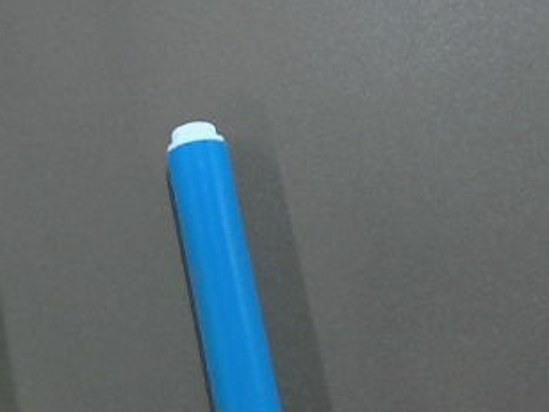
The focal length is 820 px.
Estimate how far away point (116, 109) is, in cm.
23.2
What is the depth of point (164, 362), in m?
0.211
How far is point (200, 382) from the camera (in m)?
0.208
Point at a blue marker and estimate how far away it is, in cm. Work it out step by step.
Pixel: (234, 341)
Opposite edges: (202, 339), (262, 327)
Size in the image = √((262 - 202)² + (339 - 327)²) = 61 px
Real size ≈ 1.5 cm
Distance = focal length × real size / size in the image = 820 × 1.5 / 61 = 20.2 cm
